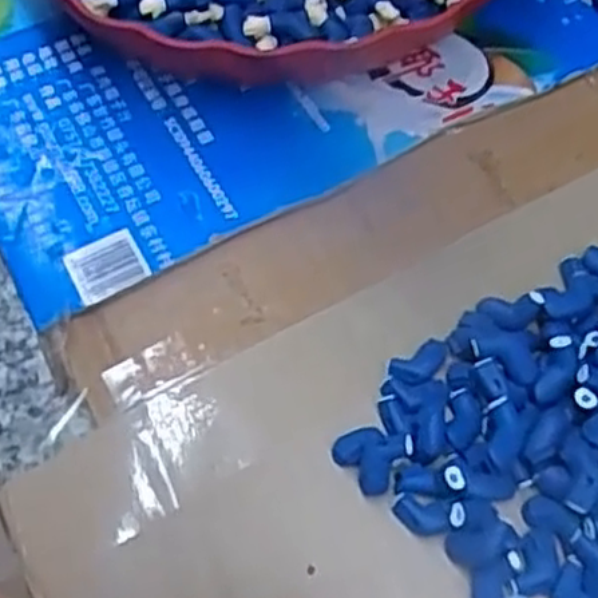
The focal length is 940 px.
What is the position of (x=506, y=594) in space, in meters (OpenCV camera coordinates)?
(0.059, 0.084, 0.282)

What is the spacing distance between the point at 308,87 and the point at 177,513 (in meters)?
0.176

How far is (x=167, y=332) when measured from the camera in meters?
0.332

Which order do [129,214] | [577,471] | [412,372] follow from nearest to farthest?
1. [577,471]
2. [412,372]
3. [129,214]

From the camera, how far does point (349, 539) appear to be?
29.7cm

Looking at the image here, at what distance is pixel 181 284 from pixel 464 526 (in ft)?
0.422

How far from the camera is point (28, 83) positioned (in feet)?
1.275

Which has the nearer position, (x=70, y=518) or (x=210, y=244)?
(x=70, y=518)

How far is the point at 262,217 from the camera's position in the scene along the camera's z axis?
35.3cm

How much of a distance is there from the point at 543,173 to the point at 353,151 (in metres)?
0.074

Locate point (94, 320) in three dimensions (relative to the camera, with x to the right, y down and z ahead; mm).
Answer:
(-73, 7, 335)

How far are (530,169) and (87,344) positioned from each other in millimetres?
181

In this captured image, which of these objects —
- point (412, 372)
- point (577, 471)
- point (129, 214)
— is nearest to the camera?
point (577, 471)

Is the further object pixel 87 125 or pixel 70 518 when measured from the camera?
pixel 87 125

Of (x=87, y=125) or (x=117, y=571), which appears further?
(x=87, y=125)

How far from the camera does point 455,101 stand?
1.249 feet

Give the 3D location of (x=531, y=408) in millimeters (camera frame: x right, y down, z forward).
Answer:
(74, 35, 308)

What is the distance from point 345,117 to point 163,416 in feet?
0.467

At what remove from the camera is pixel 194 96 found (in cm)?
38.2

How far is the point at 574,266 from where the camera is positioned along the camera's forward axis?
33.7 cm

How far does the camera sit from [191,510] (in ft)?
0.990

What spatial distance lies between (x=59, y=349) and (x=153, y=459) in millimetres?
55

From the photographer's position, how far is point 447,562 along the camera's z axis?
0.293 meters
